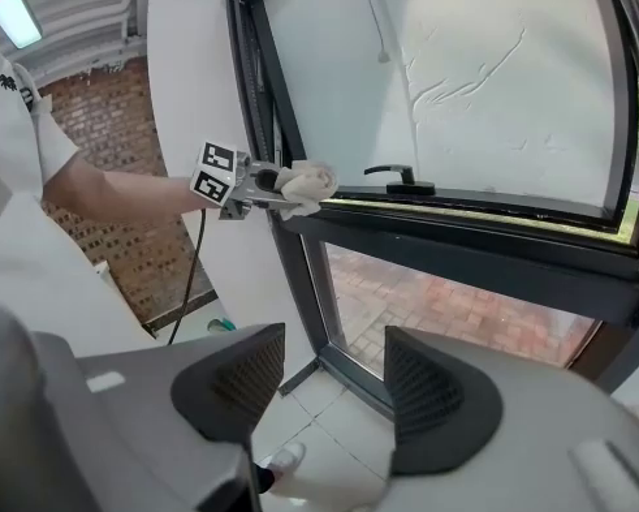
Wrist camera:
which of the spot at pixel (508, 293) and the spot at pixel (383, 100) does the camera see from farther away The spot at pixel (383, 100)
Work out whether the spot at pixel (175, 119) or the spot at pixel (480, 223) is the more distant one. The spot at pixel (175, 119)
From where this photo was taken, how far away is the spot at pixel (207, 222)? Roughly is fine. 58 centimeters
